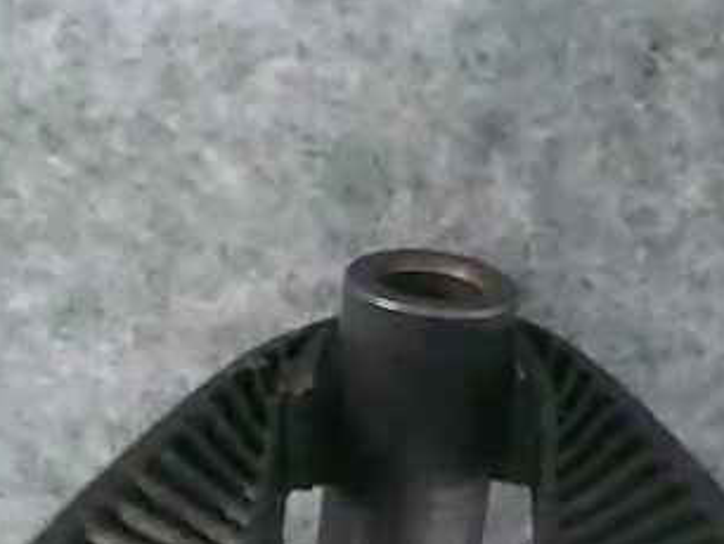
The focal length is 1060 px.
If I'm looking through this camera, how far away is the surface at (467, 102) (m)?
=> The depth is 0.117 m.
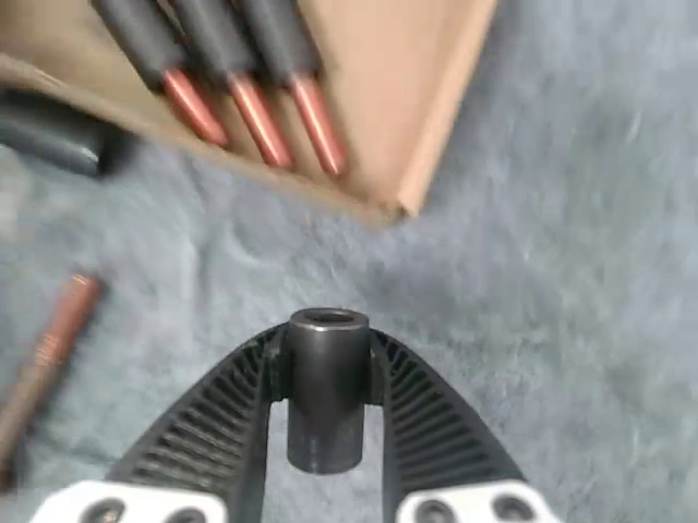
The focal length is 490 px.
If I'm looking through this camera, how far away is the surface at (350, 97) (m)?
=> The depth is 0.160 m.
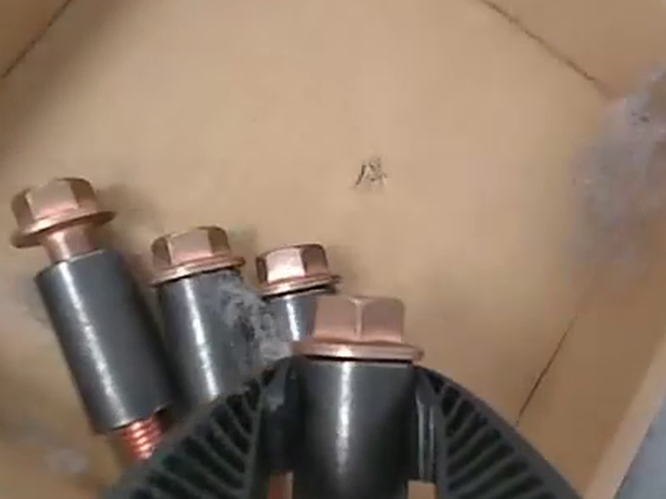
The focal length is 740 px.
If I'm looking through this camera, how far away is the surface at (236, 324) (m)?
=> The depth is 0.151 m.
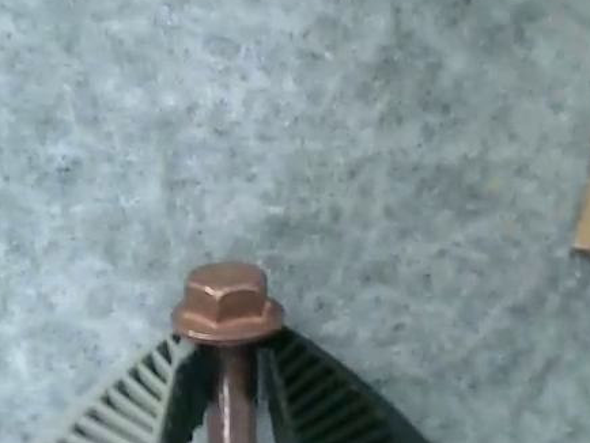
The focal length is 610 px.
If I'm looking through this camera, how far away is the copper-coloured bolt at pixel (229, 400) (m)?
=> The depth is 0.112 m.
